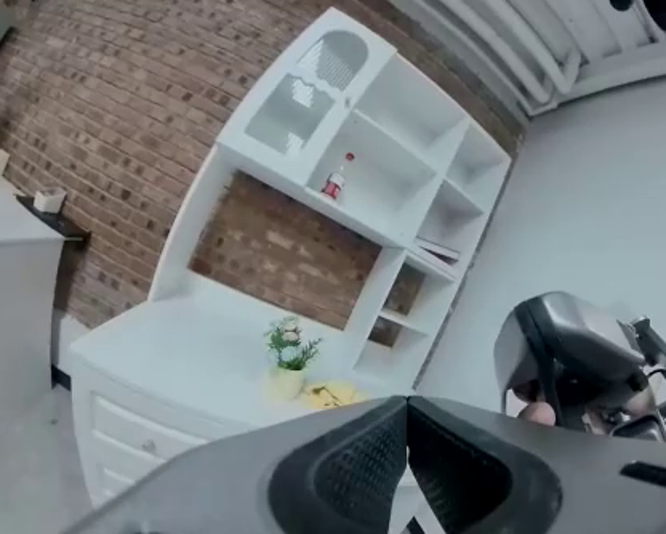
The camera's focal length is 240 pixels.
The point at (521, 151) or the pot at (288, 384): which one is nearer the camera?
The pot at (288, 384) is closer.
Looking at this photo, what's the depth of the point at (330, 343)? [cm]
Depth: 104.4 cm.
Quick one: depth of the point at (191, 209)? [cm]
Maybe 74.5 cm.
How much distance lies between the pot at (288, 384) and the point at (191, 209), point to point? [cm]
About 59.3 cm apart.
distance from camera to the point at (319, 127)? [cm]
Roughly 73.1 cm from the viewpoint.
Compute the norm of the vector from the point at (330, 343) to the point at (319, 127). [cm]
I'd say 83.6 cm.
